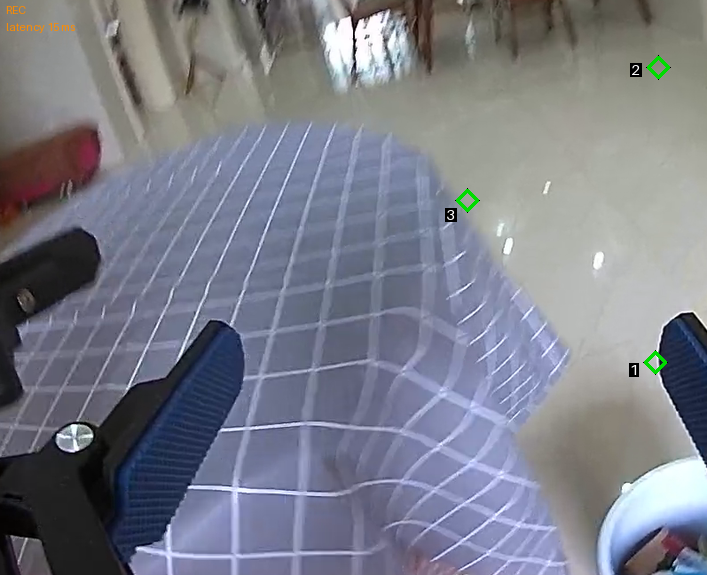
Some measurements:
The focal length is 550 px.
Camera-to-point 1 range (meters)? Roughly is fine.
1.0 m.
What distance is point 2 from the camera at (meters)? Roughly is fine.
2.0 m.
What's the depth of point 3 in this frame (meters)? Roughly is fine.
1.7 m.
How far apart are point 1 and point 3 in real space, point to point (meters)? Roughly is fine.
0.8 m.
